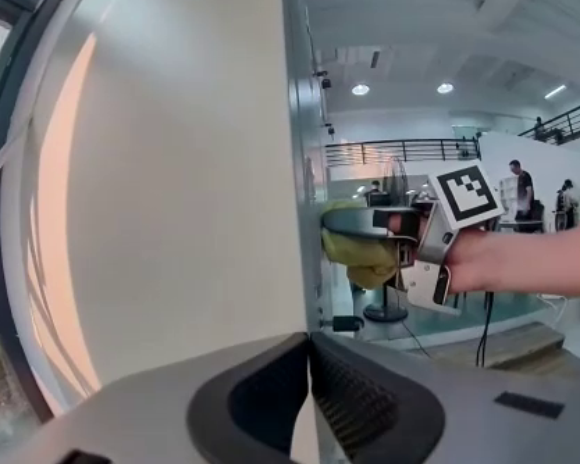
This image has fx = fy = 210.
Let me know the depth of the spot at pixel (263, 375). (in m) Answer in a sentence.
The spot at pixel (263, 375) is at a depth of 0.071 m.
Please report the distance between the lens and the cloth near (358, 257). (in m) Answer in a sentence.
The camera is separated from the cloth near (358, 257) by 0.237 m.
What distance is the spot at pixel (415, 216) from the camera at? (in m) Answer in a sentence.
From the viewpoint of this photo, the spot at pixel (415, 216) is 0.200 m away.
